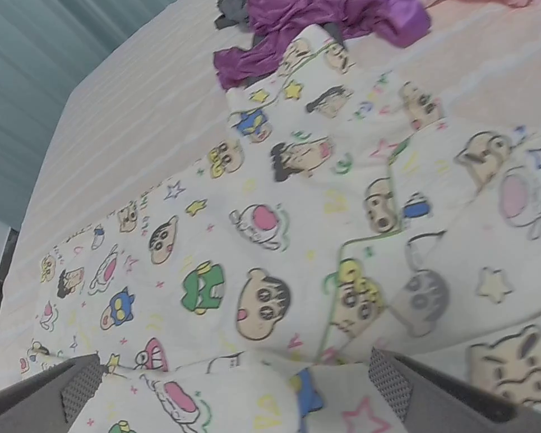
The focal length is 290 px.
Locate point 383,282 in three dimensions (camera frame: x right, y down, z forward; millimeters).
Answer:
(72, 41, 177)

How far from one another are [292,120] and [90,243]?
0.315 metres

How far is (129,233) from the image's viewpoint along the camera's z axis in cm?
32.4

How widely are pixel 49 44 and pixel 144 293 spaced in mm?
1527

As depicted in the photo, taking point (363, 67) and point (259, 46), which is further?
point (259, 46)

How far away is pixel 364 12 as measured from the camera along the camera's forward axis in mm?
289

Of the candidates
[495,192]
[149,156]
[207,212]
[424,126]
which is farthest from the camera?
[149,156]

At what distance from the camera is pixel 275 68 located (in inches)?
13.60

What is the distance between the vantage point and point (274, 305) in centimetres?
20.2

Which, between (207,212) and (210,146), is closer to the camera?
(207,212)

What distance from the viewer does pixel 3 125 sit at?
1.201 meters

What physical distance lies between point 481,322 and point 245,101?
0.303m

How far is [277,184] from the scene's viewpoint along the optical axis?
25.1 centimetres

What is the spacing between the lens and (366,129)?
0.227 meters

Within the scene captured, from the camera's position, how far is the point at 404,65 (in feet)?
0.872

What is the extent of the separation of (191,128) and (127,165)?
128 millimetres

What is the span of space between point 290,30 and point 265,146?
18.2 cm

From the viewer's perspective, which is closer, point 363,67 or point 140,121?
point 363,67

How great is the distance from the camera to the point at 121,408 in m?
0.203

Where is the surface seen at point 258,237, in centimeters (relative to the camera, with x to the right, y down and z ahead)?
(-1.0, 1.7, 23.7)

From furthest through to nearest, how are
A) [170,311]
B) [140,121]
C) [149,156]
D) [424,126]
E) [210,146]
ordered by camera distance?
[140,121], [149,156], [210,146], [170,311], [424,126]

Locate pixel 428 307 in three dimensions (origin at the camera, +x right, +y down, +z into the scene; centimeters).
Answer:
(9.7, 5.4, 16.5)

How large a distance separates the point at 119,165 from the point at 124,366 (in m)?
0.321
